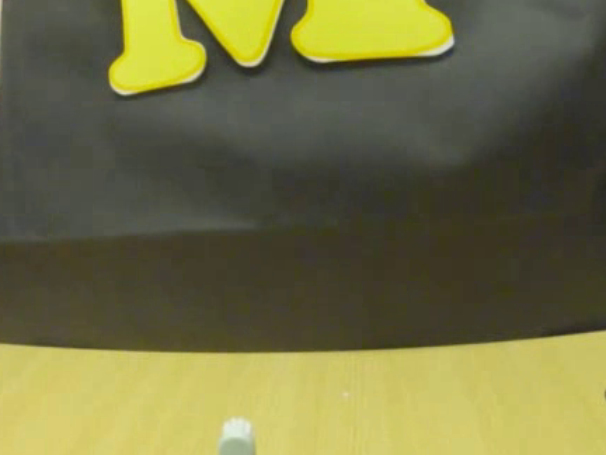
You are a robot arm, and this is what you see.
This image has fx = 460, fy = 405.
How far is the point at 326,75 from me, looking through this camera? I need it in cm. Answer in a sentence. The distance from the camera to the point at 326,75 is 40.3 cm.
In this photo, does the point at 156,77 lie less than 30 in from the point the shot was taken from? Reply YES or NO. YES
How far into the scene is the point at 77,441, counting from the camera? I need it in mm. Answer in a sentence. Relative to the camera, the point at 77,441 sits at a depth of 344 mm.
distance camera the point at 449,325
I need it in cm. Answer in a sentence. The distance from the camera to the point at 449,325 is 47.4 cm.
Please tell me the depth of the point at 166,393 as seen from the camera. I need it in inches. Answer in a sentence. The distance between the lens and the point at 166,393 is 16.9 in.
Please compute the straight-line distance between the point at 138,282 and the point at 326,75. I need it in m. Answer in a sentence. From the point at 138,282 to the point at 326,75 it is 0.331 m.
